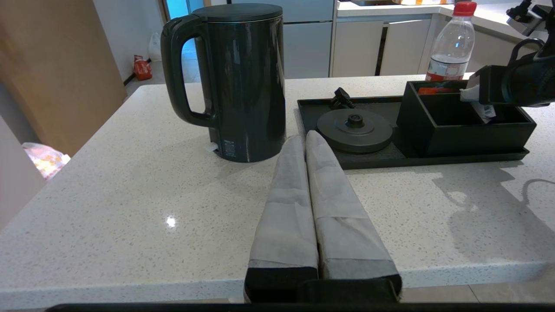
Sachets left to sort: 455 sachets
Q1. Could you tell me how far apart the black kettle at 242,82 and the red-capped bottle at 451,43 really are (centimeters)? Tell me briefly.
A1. Best guess: 38.2 centimetres.

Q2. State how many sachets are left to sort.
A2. 455 sachets

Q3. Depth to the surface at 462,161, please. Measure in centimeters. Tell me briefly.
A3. The surface at 462,161 sits about 46.3 centimetres away.

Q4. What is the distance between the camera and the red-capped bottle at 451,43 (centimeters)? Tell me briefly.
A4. Its depth is about 49.5 centimetres.

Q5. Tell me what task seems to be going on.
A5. A dark arm on the right seems to be picking up or putting down a small pale item at the black box.

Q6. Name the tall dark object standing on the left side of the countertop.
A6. It is a black electric kettle.

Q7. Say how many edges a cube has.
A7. A cube has 12 edges.

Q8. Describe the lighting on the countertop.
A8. The countertop is brightly lit, with a small glare spot on the left and soft shadows on the right.

